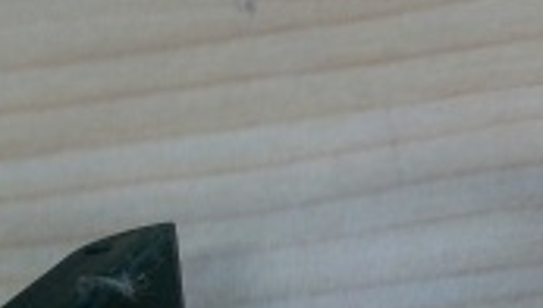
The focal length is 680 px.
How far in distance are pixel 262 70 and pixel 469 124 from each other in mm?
44

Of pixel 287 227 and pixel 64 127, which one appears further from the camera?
pixel 64 127

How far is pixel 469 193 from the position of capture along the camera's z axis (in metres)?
0.120

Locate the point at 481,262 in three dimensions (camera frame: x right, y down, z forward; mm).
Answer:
(36, 18, 112)

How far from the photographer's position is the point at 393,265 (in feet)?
0.380

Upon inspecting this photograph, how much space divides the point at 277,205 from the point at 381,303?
0.090 ft

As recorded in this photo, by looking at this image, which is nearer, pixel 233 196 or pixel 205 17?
pixel 233 196

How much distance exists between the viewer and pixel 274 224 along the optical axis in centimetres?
12.6

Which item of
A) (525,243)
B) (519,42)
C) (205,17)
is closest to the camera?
(525,243)

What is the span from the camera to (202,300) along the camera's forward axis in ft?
0.399

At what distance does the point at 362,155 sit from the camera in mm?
129

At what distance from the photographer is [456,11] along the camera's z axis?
14.1cm

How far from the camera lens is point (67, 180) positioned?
14.2cm

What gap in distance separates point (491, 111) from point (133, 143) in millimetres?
70

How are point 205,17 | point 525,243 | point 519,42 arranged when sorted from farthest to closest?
point 205,17 → point 519,42 → point 525,243

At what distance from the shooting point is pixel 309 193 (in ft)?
0.420

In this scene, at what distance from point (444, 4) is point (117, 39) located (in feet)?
0.227

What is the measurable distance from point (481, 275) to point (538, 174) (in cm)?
2.3

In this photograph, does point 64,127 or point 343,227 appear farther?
point 64,127

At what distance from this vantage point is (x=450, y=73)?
0.441ft

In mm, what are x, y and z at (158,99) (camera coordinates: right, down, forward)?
(-21, -11, 147)

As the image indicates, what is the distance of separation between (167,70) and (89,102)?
1.7cm

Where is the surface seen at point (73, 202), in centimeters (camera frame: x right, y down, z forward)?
(-3.6, 1.0, 13.9)
